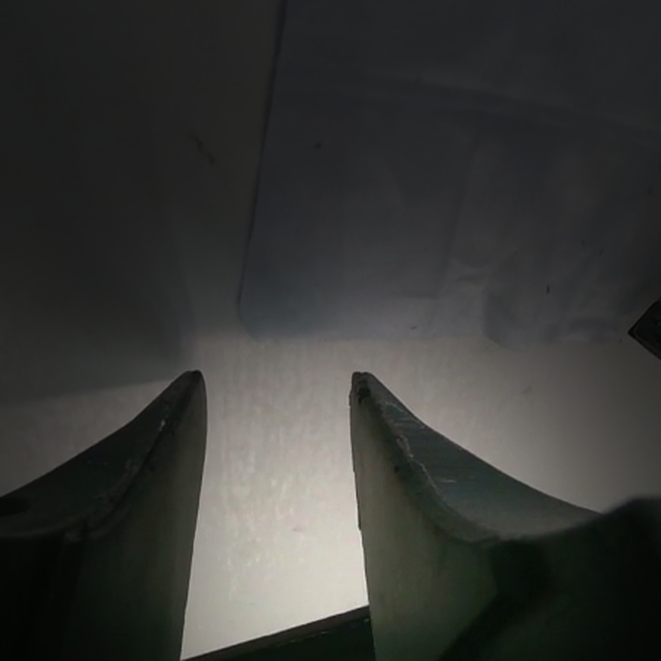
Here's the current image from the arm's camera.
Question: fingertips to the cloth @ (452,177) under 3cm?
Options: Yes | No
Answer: No

